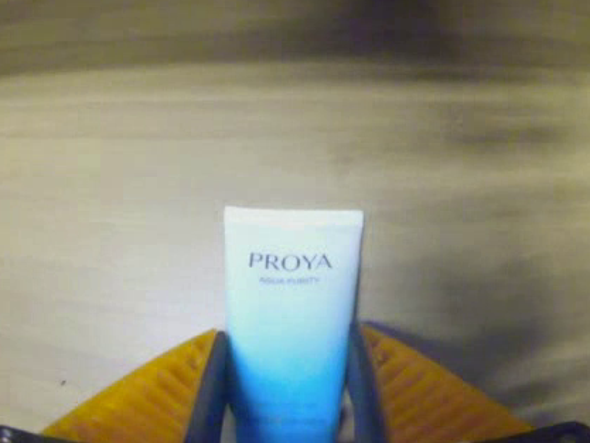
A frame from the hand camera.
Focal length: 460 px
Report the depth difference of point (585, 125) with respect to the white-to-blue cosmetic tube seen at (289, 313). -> roughly 1.5 inches
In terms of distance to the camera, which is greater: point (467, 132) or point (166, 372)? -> point (467, 132)
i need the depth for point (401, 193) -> roughly 6.8 inches
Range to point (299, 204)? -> roughly 6.9 inches
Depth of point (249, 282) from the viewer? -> roughly 5.3 inches
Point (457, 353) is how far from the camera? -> roughly 6.1 inches
